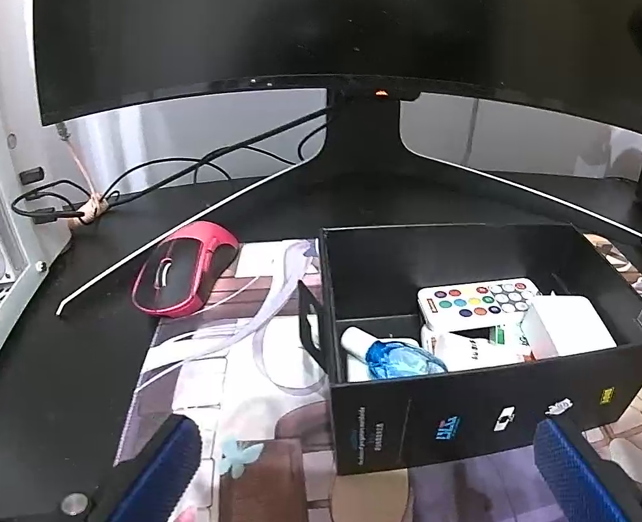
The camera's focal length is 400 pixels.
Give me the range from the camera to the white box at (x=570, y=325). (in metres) roughly 0.193 metres
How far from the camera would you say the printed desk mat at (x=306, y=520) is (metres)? roughly 0.158 metres
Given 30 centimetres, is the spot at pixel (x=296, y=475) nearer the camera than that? yep
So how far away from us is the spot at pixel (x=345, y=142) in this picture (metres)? roughly 0.466 metres
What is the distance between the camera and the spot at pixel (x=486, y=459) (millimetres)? roughly 176 millimetres
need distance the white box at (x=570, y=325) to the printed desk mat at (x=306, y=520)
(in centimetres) roughly 17.7 centimetres
